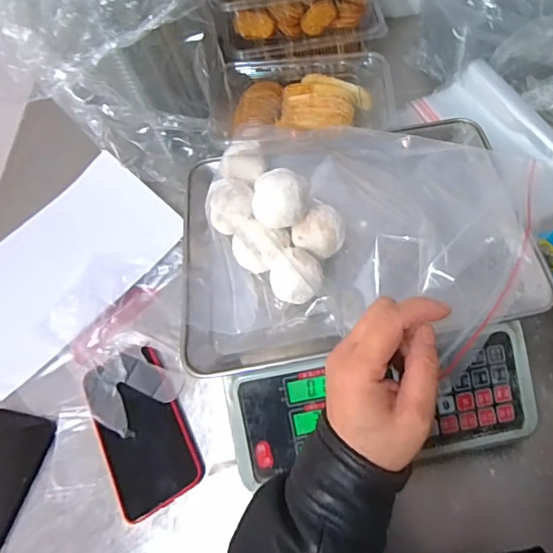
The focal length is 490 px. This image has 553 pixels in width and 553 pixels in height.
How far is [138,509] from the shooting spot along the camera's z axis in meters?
0.528

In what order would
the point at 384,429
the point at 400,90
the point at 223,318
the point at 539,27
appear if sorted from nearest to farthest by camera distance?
the point at 384,429
the point at 223,318
the point at 539,27
the point at 400,90

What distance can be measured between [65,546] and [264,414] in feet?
0.733

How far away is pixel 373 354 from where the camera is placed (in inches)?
10.77

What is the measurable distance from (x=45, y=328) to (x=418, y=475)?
17.08 inches

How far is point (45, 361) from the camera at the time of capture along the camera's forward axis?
607mm

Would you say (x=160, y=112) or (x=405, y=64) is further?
(x=405, y=64)

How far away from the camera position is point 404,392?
0.283 meters

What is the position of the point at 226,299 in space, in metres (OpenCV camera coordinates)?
(-0.042, 0.016, 0.466)

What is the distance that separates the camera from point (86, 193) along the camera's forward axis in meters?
0.691

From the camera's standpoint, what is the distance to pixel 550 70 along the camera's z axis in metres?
0.627

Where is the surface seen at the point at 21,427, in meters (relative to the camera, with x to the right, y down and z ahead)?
(-0.255, 0.147, 0.581)

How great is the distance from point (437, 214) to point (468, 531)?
29.5 cm

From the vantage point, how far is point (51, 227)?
0.678 metres

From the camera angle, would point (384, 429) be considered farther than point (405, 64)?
No

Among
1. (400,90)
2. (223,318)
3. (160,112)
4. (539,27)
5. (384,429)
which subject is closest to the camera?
(384,429)

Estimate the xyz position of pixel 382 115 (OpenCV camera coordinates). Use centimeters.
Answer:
(13.9, -21.1, 60.6)

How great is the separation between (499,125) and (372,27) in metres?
0.239

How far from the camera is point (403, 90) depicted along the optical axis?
726 millimetres

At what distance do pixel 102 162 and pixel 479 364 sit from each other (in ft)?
1.801

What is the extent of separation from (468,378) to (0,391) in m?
0.491

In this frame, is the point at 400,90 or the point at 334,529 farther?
the point at 400,90

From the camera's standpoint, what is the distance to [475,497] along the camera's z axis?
484mm
